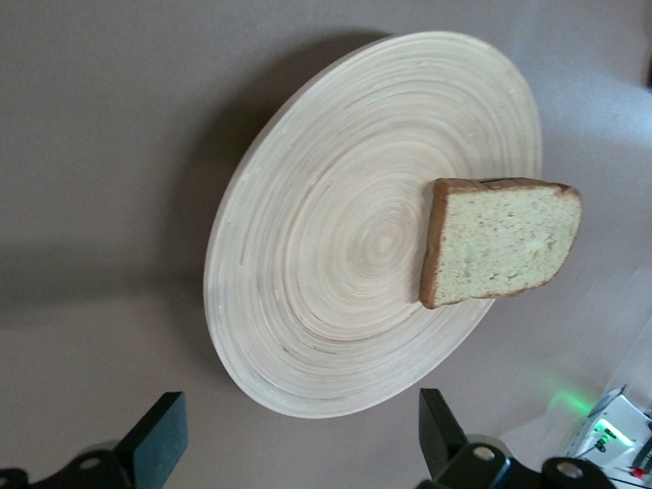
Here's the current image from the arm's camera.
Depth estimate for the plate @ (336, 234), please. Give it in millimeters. Looks like 287 mm.
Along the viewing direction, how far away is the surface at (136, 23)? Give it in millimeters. About 182 mm from the camera.
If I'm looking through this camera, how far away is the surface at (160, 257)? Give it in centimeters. I'd estimate 24 cm.
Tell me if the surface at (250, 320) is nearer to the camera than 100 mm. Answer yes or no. no
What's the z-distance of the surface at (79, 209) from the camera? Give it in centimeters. Looks like 20 cm.
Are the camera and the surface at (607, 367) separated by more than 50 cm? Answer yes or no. yes
